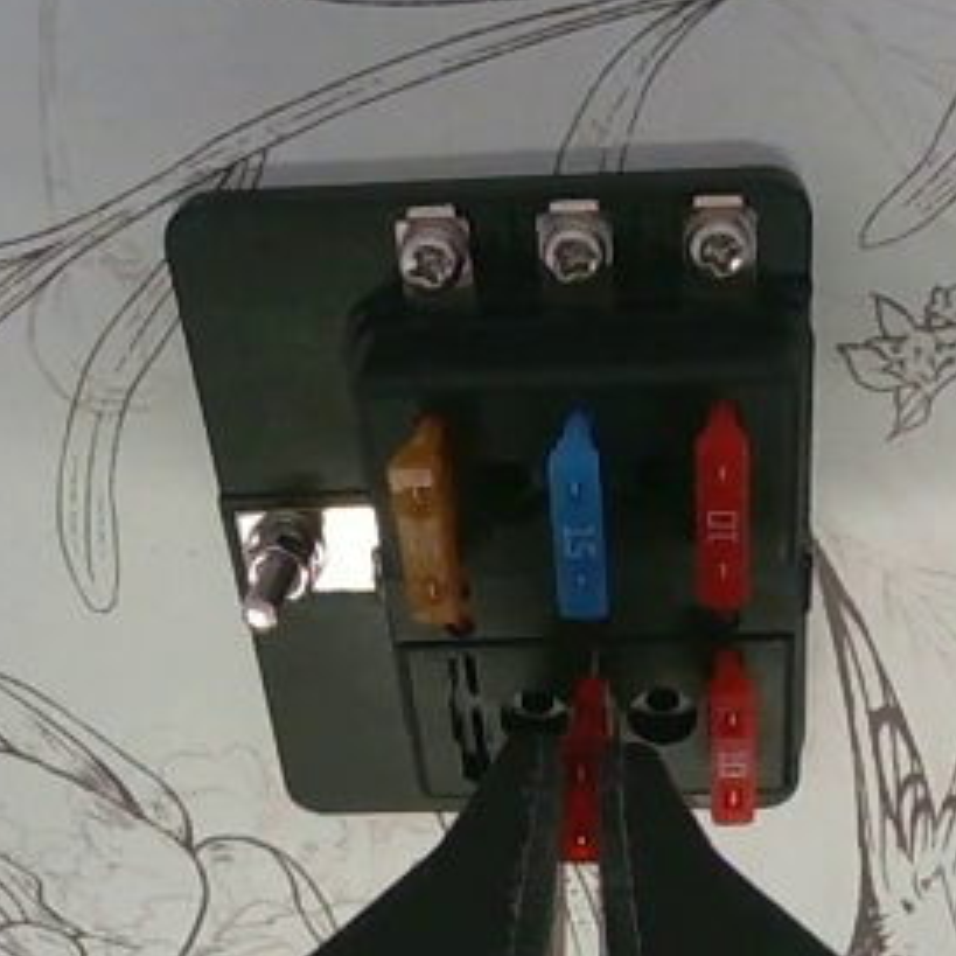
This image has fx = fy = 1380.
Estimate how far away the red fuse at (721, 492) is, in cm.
14.7
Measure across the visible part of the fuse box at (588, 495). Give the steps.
Real size ≈ 6.9 cm
Opposite edges: (222, 495), (807, 495)
Size in pixels = 807 − 222 = 585 px
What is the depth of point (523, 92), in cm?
14.4
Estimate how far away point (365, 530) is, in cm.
16.1
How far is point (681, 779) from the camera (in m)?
0.16
